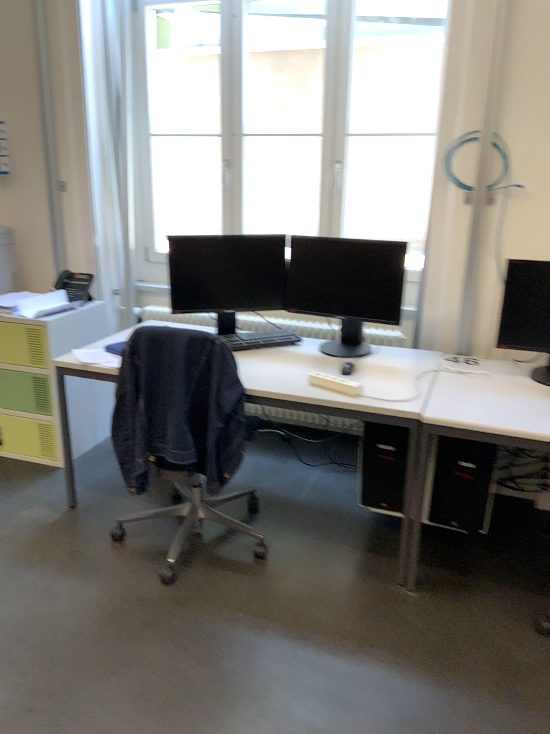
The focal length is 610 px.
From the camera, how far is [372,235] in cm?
342

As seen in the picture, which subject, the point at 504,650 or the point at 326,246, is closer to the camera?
the point at 504,650

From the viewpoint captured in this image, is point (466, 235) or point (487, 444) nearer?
point (487, 444)

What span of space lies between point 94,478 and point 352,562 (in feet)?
4.71

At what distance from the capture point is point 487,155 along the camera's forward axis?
2.64 meters

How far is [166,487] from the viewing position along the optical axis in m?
2.97

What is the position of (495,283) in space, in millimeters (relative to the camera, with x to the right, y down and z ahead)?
(1012, -342, 2791)

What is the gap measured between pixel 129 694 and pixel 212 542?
2.60ft

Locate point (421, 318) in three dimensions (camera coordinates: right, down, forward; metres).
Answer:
(0.71, -0.20, 2.96)

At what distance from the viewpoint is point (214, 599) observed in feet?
7.50

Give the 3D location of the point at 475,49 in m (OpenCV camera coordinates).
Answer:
(0.83, -1.28, 2.53)

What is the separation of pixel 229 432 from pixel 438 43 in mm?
1962

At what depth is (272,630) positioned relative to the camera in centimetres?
213

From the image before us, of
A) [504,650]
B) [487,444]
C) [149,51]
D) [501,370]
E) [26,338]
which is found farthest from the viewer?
[149,51]

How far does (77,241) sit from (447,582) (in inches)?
103

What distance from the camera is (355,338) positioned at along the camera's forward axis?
286 centimetres

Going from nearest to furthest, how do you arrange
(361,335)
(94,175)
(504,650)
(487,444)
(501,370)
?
1. (504,650)
2. (487,444)
3. (501,370)
4. (361,335)
5. (94,175)

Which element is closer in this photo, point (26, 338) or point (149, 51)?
point (26, 338)

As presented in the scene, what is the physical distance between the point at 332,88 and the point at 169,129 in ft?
4.54

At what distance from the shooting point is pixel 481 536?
2.66m

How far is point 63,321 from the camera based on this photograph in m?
3.27

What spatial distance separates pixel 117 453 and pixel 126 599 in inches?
21.4

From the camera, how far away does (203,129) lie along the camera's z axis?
3.73 metres
